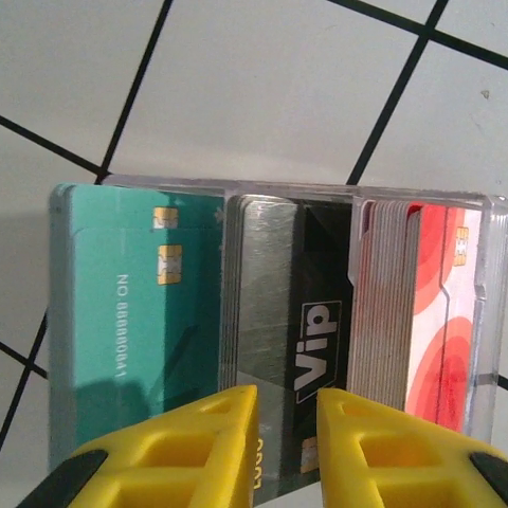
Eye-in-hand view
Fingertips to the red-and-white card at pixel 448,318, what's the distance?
approximately 5.1 centimetres

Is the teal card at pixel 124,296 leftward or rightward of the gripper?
left

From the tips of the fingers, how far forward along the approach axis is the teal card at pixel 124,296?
approximately 2.2 centimetres

